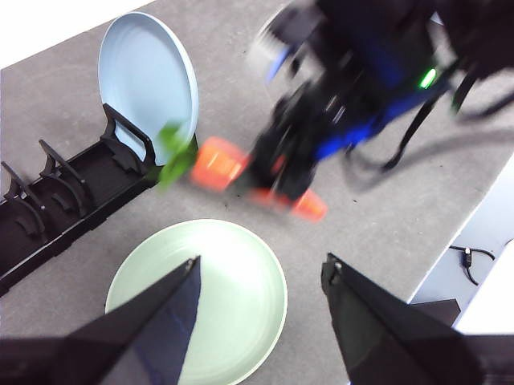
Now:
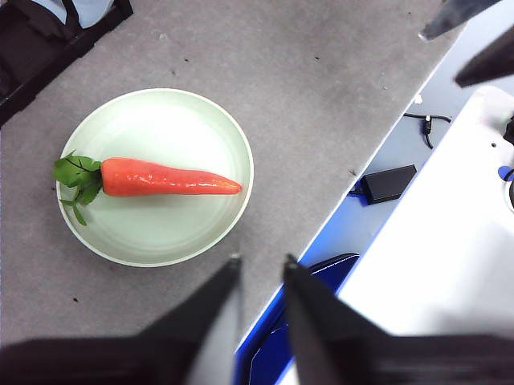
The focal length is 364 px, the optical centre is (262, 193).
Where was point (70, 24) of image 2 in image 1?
[147, 162]
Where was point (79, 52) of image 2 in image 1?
[150, 184]
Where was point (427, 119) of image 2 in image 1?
[467, 251]
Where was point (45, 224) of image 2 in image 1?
hidden
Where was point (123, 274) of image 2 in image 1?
out of view
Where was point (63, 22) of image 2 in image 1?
[142, 160]
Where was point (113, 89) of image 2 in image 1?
[173, 216]
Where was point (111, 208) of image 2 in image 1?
hidden
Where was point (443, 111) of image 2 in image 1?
[483, 244]
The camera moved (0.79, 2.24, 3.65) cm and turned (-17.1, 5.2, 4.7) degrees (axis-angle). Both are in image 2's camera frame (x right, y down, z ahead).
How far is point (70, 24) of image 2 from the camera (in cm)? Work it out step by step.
In image 1: (147, 162)
Lens distortion: small
Without the rotation = (147, 162) rotated by (17.1, -5.2, -4.7) degrees = (92, 55)
Disparity in y = 55 − 24 = 31 px
Pixels from centre = 55 − 193 = -138 px
Depth = (focal length × move down − pixels from centre × move ahead) ÷ disparity = (364 × 2.24 − (-138) × 3.65) ÷ 31 = (815.36 − (-503.7)) ÷ 31 = 1319.06 ÷ 31 = 42.6 cm
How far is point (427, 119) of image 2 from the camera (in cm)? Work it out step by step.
In image 1: (467, 251)
Lens distortion: small
Without the rotation = (467, 251) rotated by (17.1, -5.2, -4.7) degrees = (426, 126)
Disparity in y = 126 − 119 = 7 px, too small to triangulate
Depth ≈ 128.8 cm
